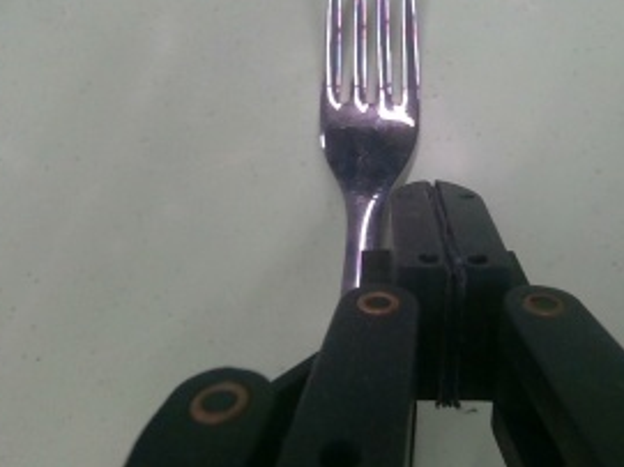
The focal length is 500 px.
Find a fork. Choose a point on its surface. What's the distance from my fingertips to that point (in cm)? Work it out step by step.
Where the fingertips would meet: pixel (426, 224), depth ≈ 11.2 cm
Fork: pixel (367, 123), depth ≈ 12.3 cm
Ahead = object depth - fingertip depth = 12.3 - 11.2 = 1.1 cm
Right of the fingertips ≈ -1.3 cm
Down from the fingertips ≈ -2.4 cm
Distance = √(ahead² + right² + down²) = √(1.1² + (-1.3)² + (-2.4)²) = 2.9 cm
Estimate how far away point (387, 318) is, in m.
0.066
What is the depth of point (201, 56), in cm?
12.8
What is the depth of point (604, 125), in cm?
12.3
